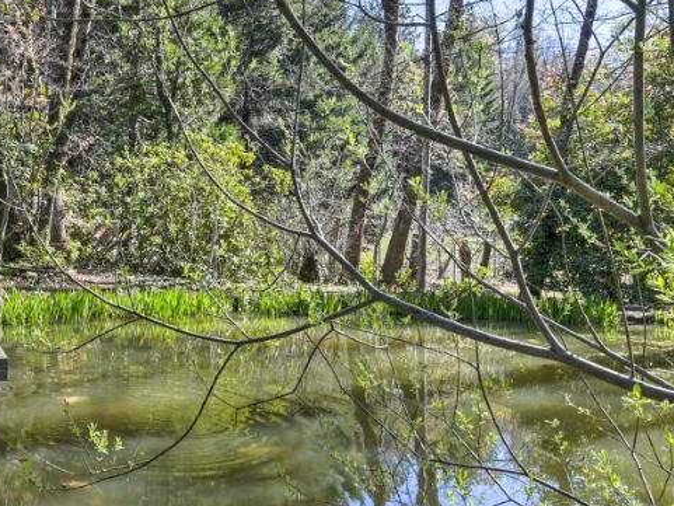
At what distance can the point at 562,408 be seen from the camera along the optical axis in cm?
765

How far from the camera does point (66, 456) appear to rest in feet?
17.7

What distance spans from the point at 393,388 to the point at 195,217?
4.41m

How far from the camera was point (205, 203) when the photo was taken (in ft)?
33.0

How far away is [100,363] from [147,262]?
259 cm

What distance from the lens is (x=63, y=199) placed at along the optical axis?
35.2 ft

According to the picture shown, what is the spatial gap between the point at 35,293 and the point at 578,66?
8.14m

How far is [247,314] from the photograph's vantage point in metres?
10.1

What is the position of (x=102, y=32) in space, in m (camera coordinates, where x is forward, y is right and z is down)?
(14.36, -3.82, -3.60)

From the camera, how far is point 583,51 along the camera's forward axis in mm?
2535

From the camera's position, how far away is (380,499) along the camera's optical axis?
5178mm

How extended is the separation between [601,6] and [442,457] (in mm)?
1551

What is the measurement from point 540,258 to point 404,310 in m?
10.3

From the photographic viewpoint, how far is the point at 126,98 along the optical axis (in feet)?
55.3

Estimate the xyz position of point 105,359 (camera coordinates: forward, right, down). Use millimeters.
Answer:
(8370, -2186, 1010)

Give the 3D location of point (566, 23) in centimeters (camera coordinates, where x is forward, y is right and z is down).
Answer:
(240, 54, -57)

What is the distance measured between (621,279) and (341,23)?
53.7ft

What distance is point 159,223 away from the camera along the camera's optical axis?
10577 millimetres
